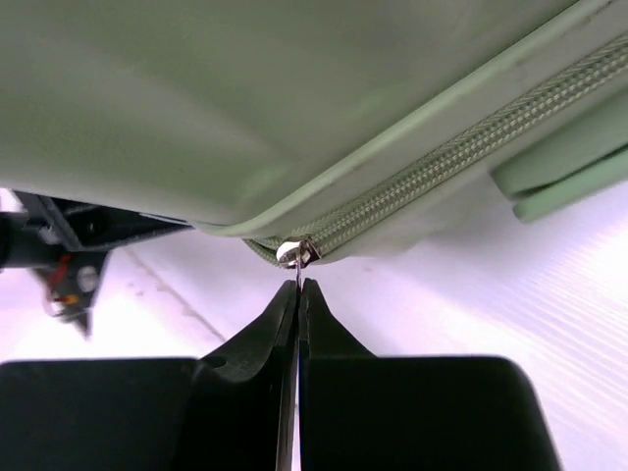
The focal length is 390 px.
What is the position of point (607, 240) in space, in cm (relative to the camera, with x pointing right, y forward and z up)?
(14.2, 18.7, -0.4)

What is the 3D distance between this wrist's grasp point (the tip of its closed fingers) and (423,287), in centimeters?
11.2

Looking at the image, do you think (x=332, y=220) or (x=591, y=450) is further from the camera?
(x=591, y=450)

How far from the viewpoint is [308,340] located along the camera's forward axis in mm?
86

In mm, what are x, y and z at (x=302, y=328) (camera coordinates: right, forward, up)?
(-3, 96, -23)

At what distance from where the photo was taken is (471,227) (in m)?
0.22

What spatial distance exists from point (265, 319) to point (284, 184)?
0.133 feet

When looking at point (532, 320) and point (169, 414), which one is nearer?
point (169, 414)

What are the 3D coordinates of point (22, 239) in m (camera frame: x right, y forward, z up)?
(-0.312, 0.409, -0.007)

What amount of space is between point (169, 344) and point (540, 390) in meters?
0.29

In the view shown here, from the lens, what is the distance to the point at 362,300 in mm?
256

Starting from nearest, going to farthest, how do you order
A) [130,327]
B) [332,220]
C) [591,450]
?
[332,220], [591,450], [130,327]

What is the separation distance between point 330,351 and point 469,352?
0.17 metres

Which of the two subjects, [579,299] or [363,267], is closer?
[579,299]

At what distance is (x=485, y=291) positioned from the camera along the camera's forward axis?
0.22m

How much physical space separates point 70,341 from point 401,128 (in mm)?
459

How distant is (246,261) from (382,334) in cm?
12.3

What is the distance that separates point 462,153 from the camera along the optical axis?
12.2 cm

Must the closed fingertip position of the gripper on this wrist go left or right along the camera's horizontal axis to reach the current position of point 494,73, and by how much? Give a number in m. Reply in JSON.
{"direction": "right", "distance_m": 0.052}

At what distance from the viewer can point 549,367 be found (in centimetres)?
19.7

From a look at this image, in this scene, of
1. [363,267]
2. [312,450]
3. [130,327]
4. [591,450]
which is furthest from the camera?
[130,327]

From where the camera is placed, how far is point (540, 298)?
7.92 inches

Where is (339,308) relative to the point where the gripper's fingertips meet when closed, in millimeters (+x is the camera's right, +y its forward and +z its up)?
(21, 116, -32)

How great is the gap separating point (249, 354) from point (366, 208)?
0.224 feet

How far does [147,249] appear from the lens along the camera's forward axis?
0.37 metres

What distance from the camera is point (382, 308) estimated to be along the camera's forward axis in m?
0.25

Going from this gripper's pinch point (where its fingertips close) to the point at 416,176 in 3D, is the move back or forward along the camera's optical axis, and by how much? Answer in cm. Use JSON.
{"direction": "back", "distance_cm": 2.4}
